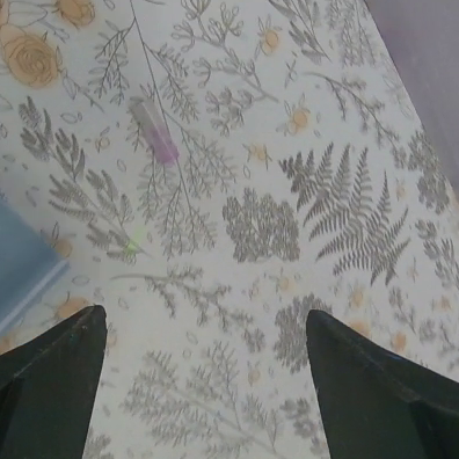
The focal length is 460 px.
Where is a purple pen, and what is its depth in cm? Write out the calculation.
Pixel: (144, 110)
Edges: (139, 99), (171, 163)
Apparent span = sqrt((171 - 139)**2 + (163 - 99)**2) = 72 px
Actual span ~ 4.3 cm
Distance from the camera = focal length * actual span / apparent span = 460 * 4.3 / 72 = 27.5 cm
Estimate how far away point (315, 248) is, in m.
0.355
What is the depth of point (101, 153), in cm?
26.8
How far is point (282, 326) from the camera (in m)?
0.348
